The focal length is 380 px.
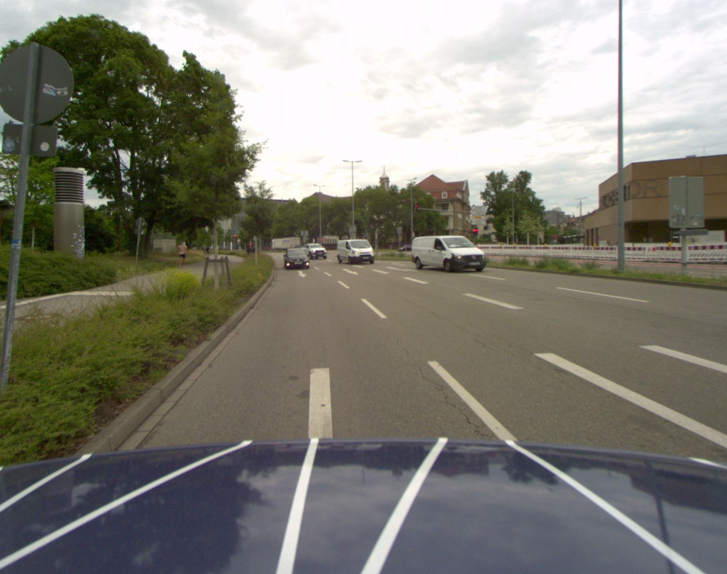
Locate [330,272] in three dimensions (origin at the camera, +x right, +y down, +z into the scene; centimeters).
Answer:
(-213, -87, 2281)

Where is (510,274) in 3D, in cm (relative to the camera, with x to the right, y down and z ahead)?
(654, -64, 1848)

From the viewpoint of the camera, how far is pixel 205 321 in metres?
6.40

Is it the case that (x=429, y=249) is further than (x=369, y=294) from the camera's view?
Yes

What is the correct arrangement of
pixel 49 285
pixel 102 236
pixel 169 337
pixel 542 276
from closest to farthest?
pixel 169 337, pixel 49 285, pixel 542 276, pixel 102 236

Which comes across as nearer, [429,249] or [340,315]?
[340,315]

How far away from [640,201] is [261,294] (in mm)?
33232

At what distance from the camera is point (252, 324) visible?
26.5 feet

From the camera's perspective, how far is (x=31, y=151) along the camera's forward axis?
7.70 feet

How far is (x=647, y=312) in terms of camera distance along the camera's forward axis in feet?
29.3

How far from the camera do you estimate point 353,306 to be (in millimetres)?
10500

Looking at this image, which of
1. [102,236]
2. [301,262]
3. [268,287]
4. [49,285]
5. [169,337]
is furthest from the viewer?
[102,236]

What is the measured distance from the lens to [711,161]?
31.2 metres

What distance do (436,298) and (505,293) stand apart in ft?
7.81

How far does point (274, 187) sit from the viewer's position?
32.2 m

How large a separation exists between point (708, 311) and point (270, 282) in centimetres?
1373

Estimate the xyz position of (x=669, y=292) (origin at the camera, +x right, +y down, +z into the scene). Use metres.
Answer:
(8.31, 0.09, 11.80)

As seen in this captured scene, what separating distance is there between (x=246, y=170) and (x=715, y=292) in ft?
41.1

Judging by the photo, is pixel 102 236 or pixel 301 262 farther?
pixel 102 236

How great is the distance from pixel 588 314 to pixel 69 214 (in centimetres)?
1578

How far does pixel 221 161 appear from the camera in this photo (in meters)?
9.39

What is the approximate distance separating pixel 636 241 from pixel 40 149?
141 feet

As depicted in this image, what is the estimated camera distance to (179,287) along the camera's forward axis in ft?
21.7
